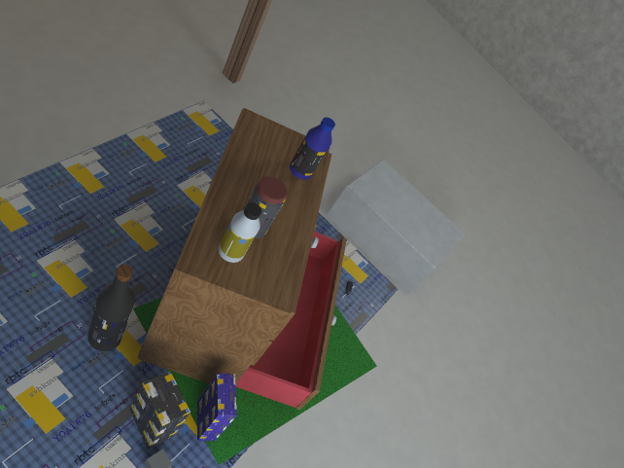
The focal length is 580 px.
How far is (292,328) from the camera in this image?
62.74 inches

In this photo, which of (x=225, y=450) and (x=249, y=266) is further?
(x=225, y=450)

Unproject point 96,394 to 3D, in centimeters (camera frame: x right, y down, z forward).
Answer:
(-47.7, 35.5, 131.2)

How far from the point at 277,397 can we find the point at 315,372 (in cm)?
11.4

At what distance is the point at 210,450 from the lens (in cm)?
133.8

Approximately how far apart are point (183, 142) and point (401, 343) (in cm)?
138.4

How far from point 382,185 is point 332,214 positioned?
28.2 centimetres

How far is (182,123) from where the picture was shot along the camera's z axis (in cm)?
188.4

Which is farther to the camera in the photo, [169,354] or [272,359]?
[272,359]

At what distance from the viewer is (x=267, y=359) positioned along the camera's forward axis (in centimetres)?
151.2

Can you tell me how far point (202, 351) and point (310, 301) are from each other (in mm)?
438

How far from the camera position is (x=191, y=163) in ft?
5.912

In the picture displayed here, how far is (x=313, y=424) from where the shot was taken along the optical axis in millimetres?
2254

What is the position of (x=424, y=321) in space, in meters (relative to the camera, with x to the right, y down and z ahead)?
(0.533, 0.415, 2.770)

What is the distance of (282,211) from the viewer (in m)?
1.277

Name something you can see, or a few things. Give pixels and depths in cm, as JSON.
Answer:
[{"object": "box", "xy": [217, 407], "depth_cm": 122.5}, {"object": "jar", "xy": [268, 201], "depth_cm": 110.8}, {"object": "block", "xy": [157, 464], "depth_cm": 124.2}, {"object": "bottle", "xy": [240, 234], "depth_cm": 107.8}]

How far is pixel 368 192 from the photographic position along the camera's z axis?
9.057 ft

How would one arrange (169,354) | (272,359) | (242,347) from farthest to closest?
(272,359), (169,354), (242,347)
